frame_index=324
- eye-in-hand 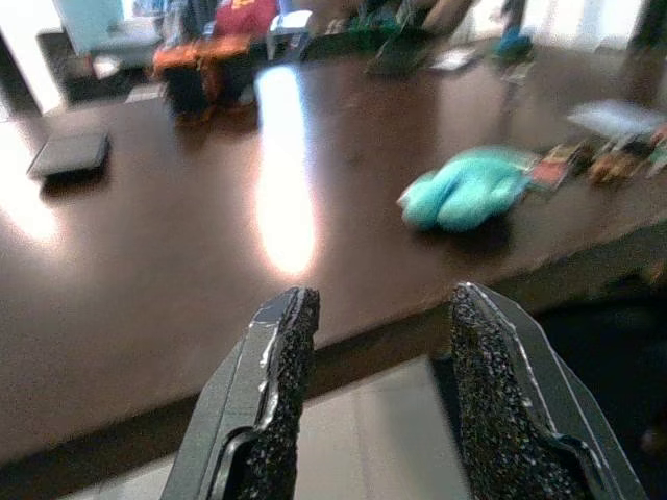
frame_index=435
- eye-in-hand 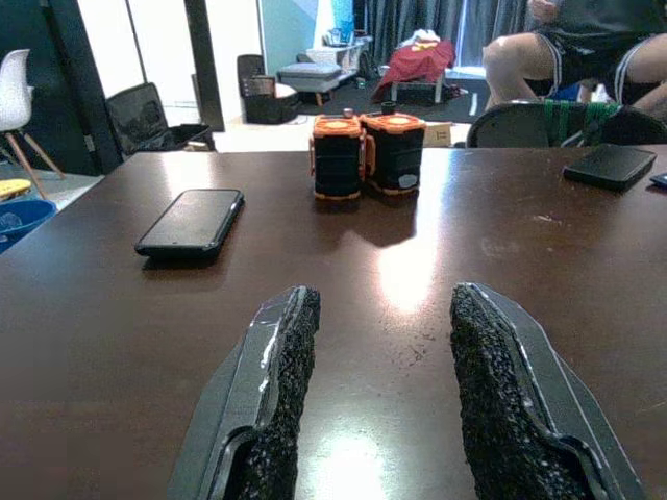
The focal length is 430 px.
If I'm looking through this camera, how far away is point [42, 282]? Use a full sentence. In this image, the depth of point [42, 282] is roughly 0.374 m.
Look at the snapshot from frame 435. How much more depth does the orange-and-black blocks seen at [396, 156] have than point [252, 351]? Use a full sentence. The extra depth of the orange-and-black blocks seen at [396, 156] over point [252, 351] is 0.431 m.
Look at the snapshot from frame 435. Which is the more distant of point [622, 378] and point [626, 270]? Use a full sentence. Of point [622, 378] and point [626, 270], the one sitting further away is point [626, 270].
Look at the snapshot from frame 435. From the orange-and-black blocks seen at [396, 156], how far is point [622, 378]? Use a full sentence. The segment joining the orange-and-black blocks seen at [396, 156] and point [622, 378] has a length of 0.328 m.
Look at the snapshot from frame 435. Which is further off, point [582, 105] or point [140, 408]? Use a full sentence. Of point [582, 105] and point [140, 408], the more remote from the camera is point [582, 105].
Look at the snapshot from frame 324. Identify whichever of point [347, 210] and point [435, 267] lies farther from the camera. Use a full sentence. Of point [347, 210] and point [435, 267], the one farther from the camera is point [347, 210].
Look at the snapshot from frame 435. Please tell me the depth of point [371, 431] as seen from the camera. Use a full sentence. Point [371, 431] appears at a camera distance of 0.238 m.
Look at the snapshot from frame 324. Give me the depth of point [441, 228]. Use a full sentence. Measured from the camera, point [441, 228] is 0.323 m away.
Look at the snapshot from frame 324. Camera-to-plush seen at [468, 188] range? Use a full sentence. The plush seen at [468, 188] appears at a camera distance of 0.314 m.
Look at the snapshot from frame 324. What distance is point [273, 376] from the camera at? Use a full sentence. Point [273, 376] lies at roughly 0.076 m from the camera.
